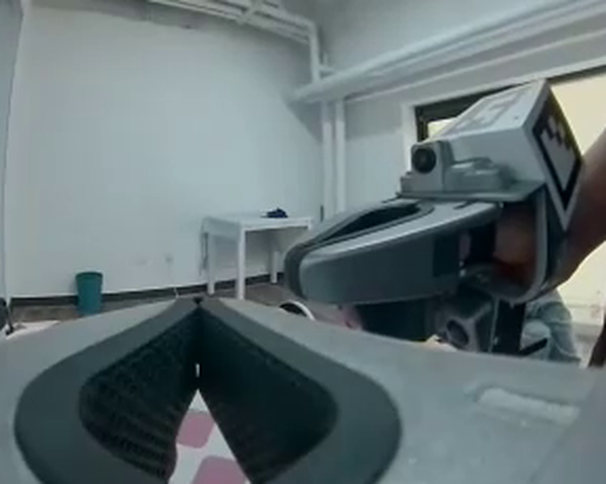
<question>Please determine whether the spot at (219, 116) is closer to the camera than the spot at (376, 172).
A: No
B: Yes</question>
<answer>B: Yes</answer>
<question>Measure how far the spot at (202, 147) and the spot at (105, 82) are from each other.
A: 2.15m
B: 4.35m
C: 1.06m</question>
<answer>C: 1.06m</answer>
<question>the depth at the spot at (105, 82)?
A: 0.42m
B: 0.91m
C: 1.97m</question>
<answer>C: 1.97m</answer>
